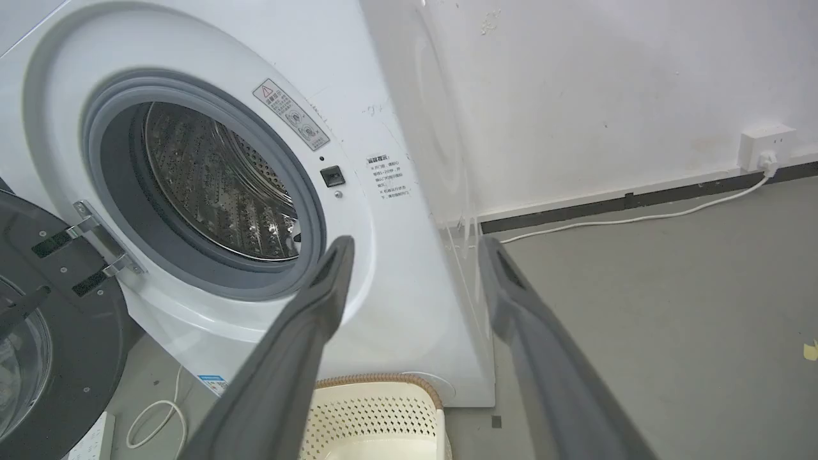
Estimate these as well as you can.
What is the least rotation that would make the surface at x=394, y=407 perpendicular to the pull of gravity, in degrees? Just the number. 81
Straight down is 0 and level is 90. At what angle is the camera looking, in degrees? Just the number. 58
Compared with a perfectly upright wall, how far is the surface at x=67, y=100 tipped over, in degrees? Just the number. 1
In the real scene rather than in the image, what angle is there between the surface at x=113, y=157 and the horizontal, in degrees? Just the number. 48
